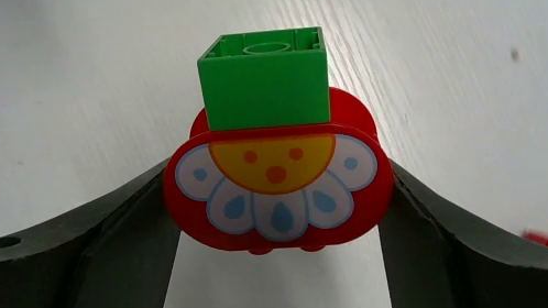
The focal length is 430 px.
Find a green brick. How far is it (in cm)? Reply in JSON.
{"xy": [263, 79], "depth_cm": 10.7}
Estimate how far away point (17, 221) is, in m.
0.255
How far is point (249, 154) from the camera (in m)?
0.113
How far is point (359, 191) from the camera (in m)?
0.116
